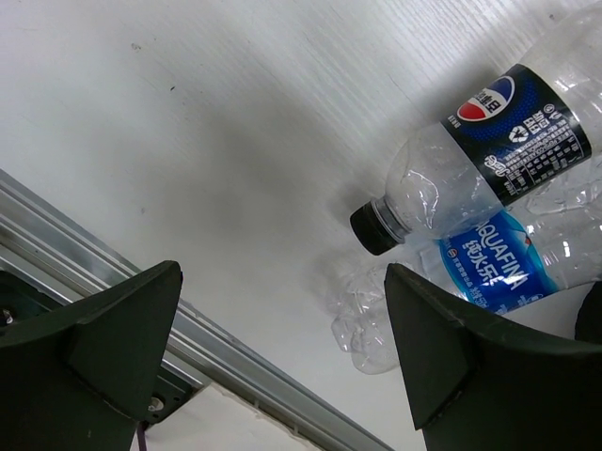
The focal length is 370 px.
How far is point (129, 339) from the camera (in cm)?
10.6
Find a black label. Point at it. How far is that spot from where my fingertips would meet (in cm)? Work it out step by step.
Where the fingertips would meet: pixel (280, 270), depth ≈ 14.9 cm
Black label: pixel (519, 133), depth ≈ 15.7 cm
Forward = object depth - fingertip depth = 15.7 - 14.9 = 0.8 cm
Right of the fingertips ≈ 10.2 cm
Down from the fingertips ≈ -5.8 cm
Total distance = √(forward² + right² + down²) = √(0.8² + 10.2² + (-5.8)²) = 11.8 cm
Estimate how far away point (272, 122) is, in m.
0.220
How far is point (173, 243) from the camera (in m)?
0.269
